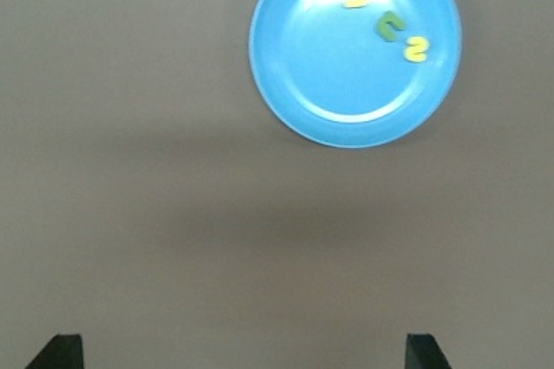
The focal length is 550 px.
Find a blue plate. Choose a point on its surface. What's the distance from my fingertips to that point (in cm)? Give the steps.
Where the fingertips would meet: at (246, 346), depth ≈ 16.4 cm
Blue plate: at (355, 28), depth ≈ 52.7 cm
Ahead = object depth - fingertip depth = 52.7 - 16.4 = 36.3 cm
Right of the fingertips ≈ 8.3 cm
Down from the fingertips ≈ -16.9 cm
Total distance = sqrt(ahead^2 + right^2 + down^2) = sqrt(36.3^2 + 8.3^2 + (-16.9)^2) = 40.9 cm
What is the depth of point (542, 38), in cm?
53.3
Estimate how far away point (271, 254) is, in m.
0.58
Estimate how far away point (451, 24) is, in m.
0.51
